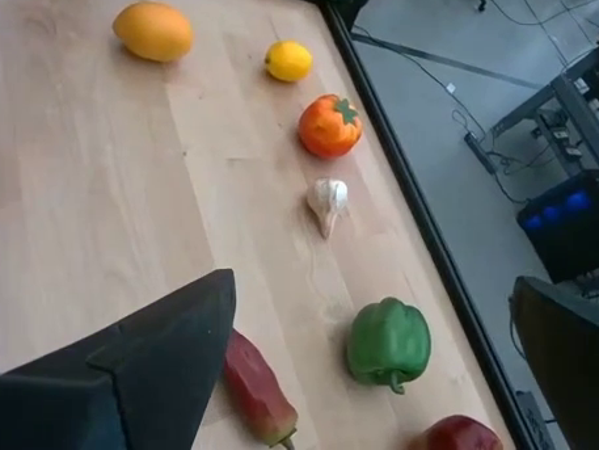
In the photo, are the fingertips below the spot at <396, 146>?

Yes.

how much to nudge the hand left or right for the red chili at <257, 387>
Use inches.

Left by 3.1 inches.

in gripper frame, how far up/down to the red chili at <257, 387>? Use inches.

Down by 7.6 inches.

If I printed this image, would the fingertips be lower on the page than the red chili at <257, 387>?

No.

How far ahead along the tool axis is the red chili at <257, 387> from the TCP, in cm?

17.3 centimetres.

